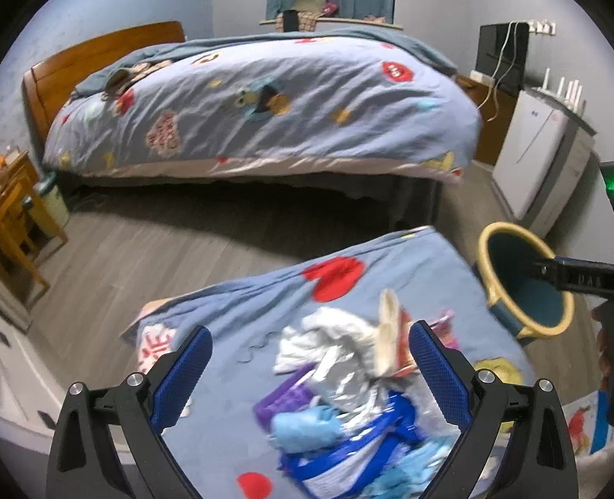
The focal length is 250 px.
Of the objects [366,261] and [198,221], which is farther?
[198,221]

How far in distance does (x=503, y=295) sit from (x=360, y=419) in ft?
0.899

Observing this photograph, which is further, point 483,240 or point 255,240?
point 255,240

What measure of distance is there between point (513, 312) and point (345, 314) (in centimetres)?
26.4

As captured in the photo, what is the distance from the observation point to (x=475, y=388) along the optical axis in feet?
0.184

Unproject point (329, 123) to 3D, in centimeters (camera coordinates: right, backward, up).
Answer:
(4.7, -48.1, 27.3)

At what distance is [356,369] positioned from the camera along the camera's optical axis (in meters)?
0.243

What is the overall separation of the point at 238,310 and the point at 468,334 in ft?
1.041

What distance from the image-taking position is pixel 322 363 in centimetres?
23.8

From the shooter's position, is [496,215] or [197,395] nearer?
[197,395]

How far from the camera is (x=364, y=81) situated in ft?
1.388

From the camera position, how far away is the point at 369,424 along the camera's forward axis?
0.182 meters

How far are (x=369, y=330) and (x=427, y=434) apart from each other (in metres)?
0.139

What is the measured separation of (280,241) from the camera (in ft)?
2.350

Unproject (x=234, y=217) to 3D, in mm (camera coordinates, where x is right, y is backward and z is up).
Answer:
(-238, -786, 105)

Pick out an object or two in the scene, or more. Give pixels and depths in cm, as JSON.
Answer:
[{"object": "quilt", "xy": [239, 309], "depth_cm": 30.1}]

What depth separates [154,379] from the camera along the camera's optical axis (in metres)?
0.064

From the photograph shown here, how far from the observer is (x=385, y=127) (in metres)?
0.426
